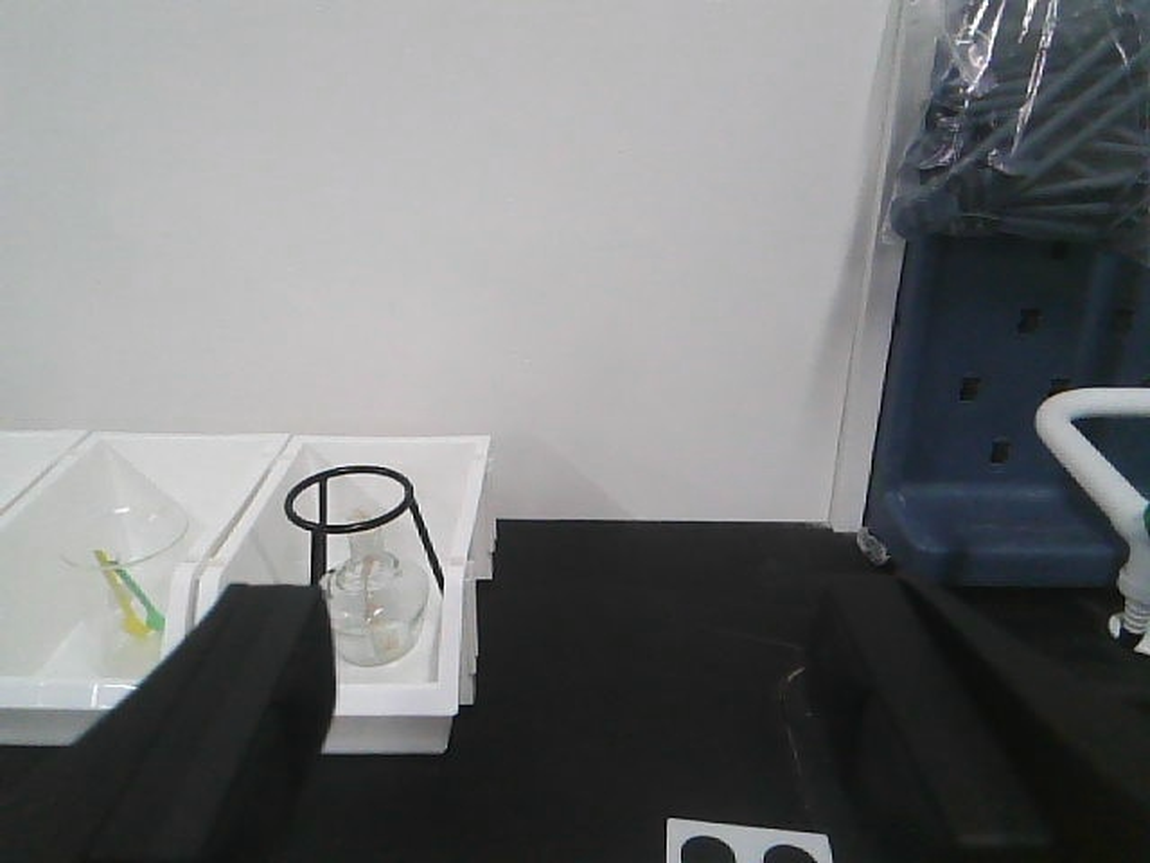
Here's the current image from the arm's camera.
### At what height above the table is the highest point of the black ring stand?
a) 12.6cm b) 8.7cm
a)

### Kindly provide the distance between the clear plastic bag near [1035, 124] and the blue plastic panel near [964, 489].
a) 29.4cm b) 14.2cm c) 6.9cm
a)

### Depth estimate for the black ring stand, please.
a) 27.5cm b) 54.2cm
b)

